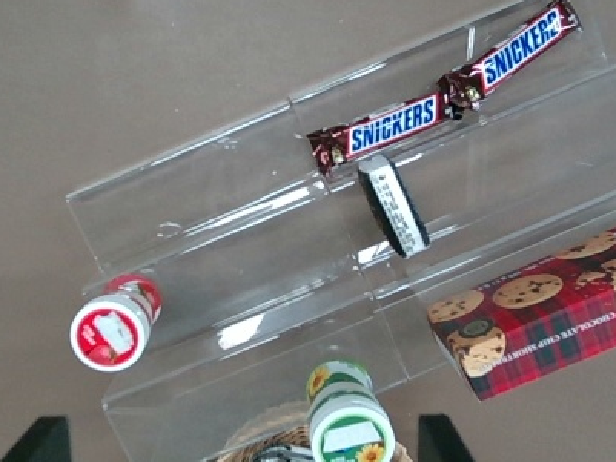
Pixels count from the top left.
Query: Tell me which of the spot at pixel <536, 89> and the spot at pixel <559, 269> sits nearer to the lens.
Result: The spot at pixel <559, 269>
Query: Is it the case that the spot at pixel <56, 424> lies farther from the camera than the spot at pixel <237, 181>?
Result: No
Query: What's the 3D distance the spot at pixel <99, 163> to the spot at pixel <536, 89>?
Result: 41.3 cm
